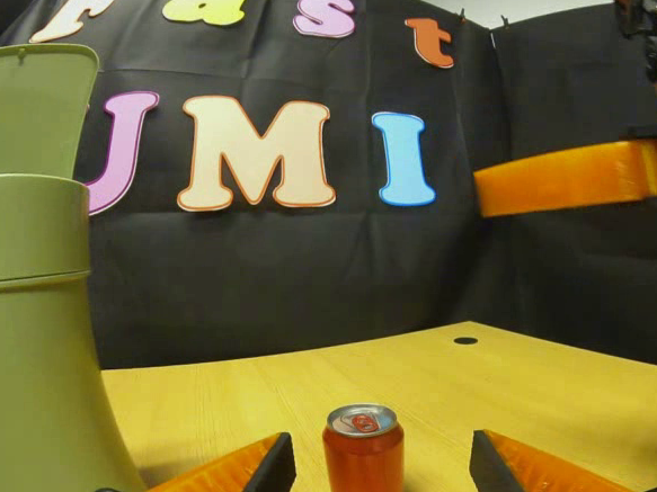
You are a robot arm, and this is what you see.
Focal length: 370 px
Operator: Distance of pixel (x=367, y=322) relative to pixel (x=223, y=227) (centimetres)? Format: JSON
Robot: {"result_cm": 40.4}
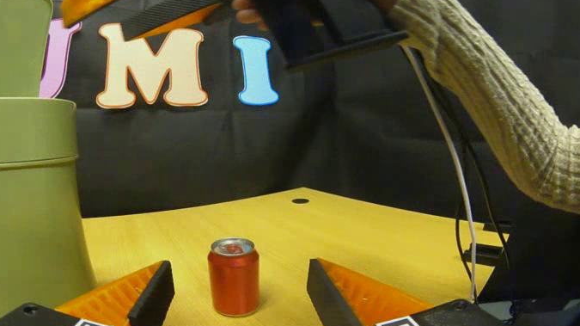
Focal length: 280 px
Operator: Distance of pixel (x=297, y=206) relative to pixel (x=94, y=195) (centimetres)? Format: JSON
Robot: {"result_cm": 57.2}
